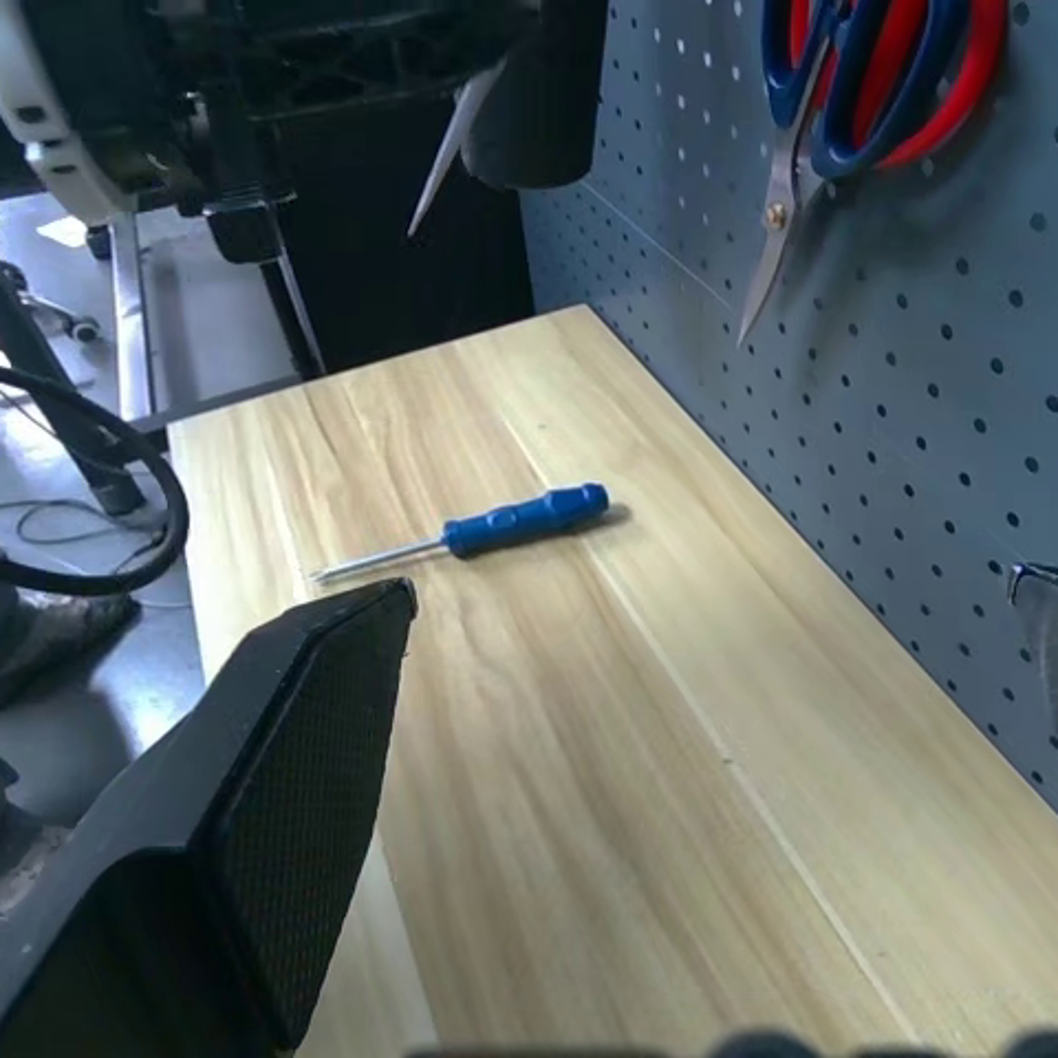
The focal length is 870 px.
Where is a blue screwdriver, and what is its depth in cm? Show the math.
Location: (545, 516)
Edges: (321, 581), (606, 496)
Apparent size = √((606 - 321)² + (581 - 496)²) = 297 px
Real size ≈ 15.2 cm
Distance from the camera = focal length · real size / apparent size = 870 · 15.2 / 297 = 44.5 cm
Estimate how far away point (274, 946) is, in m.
0.067
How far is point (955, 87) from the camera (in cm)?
24.1
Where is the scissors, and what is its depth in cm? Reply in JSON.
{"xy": [854, 67], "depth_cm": 25.4}
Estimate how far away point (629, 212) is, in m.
0.507
